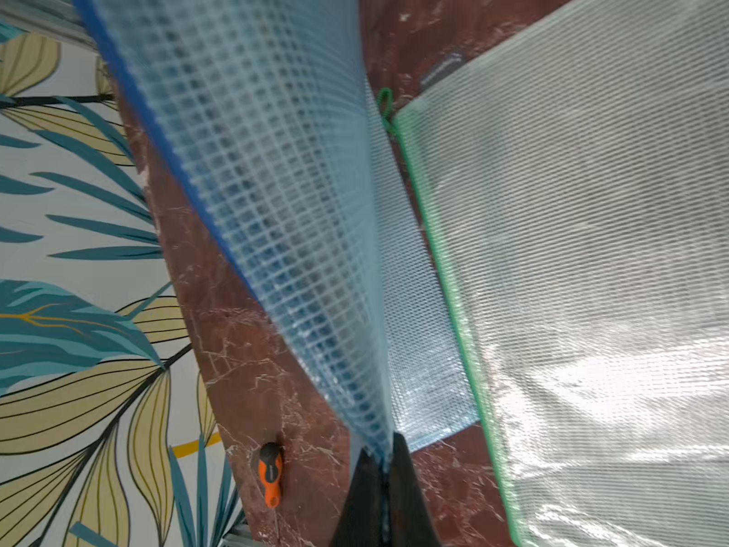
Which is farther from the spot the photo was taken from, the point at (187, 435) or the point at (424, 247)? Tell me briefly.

That's the point at (187, 435).

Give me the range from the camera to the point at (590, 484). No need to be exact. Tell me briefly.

Its depth is about 21 cm.

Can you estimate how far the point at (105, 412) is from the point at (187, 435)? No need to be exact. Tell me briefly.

About 11 cm apart.

